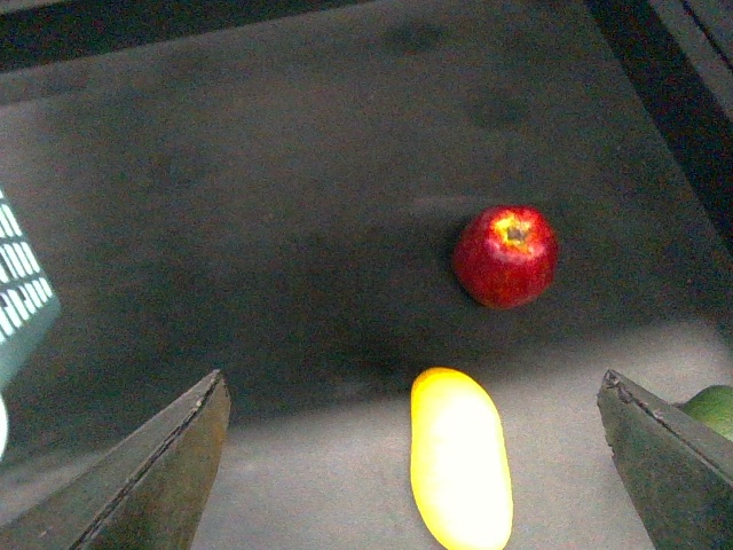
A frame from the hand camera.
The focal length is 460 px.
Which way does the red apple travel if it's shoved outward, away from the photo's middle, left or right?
right
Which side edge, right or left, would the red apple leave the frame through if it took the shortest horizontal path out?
right
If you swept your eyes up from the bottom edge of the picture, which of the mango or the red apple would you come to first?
the mango
